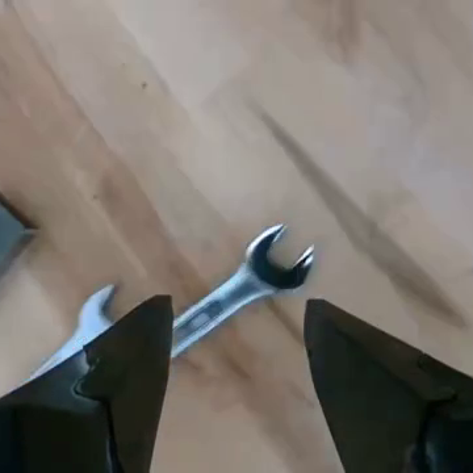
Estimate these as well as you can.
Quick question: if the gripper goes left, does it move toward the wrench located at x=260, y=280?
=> No
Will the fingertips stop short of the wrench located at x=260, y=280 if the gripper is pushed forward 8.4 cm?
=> No
